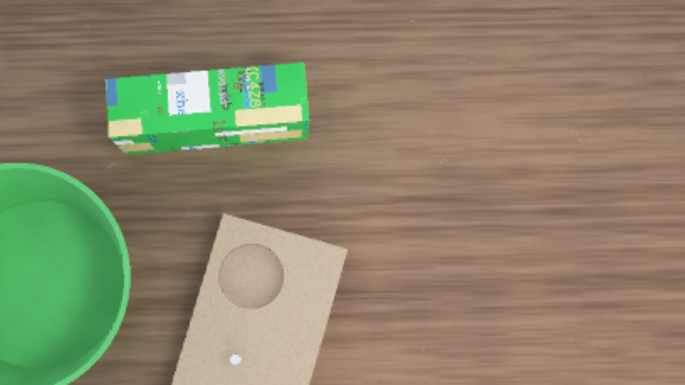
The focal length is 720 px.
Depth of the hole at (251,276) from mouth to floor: 0.7 cm
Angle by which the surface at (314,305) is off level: 0 degrees
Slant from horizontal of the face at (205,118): 1 degree
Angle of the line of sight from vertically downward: 11 degrees
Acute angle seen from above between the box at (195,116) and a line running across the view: 5 degrees
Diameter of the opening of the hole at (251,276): 4.4 cm
